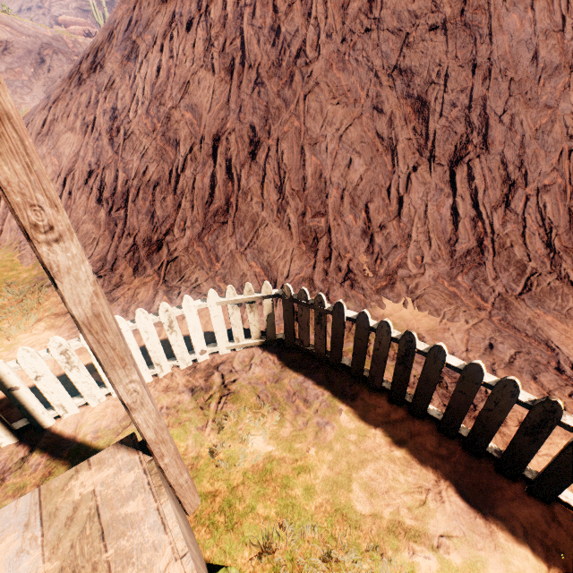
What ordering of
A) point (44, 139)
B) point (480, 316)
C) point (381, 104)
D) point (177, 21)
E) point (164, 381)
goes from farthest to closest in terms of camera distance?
point (44, 139) → point (177, 21) → point (381, 104) → point (480, 316) → point (164, 381)

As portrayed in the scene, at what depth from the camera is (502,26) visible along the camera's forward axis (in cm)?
456

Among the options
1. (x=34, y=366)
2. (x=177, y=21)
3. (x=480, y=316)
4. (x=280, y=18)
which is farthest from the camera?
(x=177, y=21)

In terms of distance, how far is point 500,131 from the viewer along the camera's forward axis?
4.59 metres

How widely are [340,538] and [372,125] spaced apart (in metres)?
5.49

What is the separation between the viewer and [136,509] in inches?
62.6

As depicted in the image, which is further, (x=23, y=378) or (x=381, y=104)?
(x=381, y=104)

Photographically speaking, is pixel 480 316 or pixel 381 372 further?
pixel 480 316

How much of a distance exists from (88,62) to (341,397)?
11.7m

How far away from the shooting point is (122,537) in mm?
1489

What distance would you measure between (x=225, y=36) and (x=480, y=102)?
16.3 feet

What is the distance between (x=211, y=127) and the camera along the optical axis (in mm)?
5648

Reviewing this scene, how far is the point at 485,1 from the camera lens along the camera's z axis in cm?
453

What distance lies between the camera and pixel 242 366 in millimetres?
3627

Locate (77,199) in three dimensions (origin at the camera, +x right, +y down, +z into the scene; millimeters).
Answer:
(-4848, -2025, 6645)

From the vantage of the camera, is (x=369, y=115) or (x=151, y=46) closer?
(x=369, y=115)

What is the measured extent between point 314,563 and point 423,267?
388cm

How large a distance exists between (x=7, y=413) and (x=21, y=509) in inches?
91.3

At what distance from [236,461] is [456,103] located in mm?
6004

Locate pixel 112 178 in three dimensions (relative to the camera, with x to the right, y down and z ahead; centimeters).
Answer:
(-388, -240, 639)

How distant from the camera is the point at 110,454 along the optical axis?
1853 mm

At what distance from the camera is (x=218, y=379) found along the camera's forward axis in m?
3.47

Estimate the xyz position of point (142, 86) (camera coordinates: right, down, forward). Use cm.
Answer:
(-338, -471, 675)
